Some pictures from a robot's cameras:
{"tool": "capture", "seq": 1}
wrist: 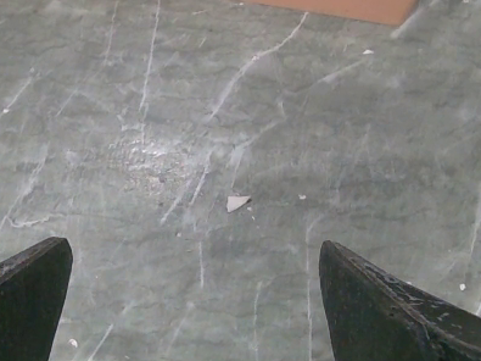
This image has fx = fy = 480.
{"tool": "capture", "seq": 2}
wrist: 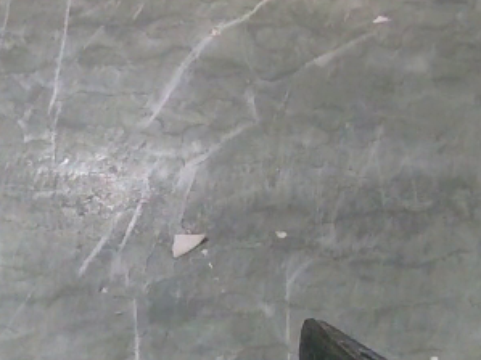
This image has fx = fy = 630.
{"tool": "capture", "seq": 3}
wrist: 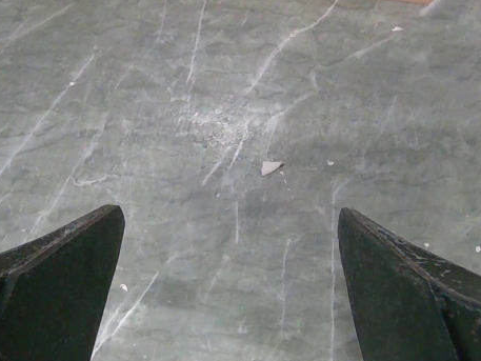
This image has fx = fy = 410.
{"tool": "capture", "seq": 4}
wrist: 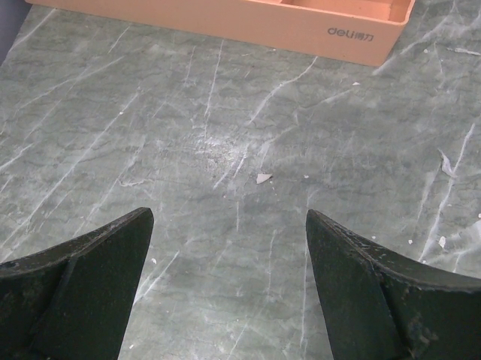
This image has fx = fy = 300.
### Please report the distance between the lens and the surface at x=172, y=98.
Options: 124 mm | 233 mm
233 mm

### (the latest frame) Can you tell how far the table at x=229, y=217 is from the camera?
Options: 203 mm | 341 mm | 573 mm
203 mm

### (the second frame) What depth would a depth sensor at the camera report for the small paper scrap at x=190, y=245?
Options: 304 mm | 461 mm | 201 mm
201 mm

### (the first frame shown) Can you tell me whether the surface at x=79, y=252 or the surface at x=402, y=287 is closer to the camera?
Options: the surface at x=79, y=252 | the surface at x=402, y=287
the surface at x=402, y=287

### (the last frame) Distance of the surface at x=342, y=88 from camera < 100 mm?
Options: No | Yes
No

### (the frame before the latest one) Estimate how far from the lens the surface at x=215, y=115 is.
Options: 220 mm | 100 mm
220 mm

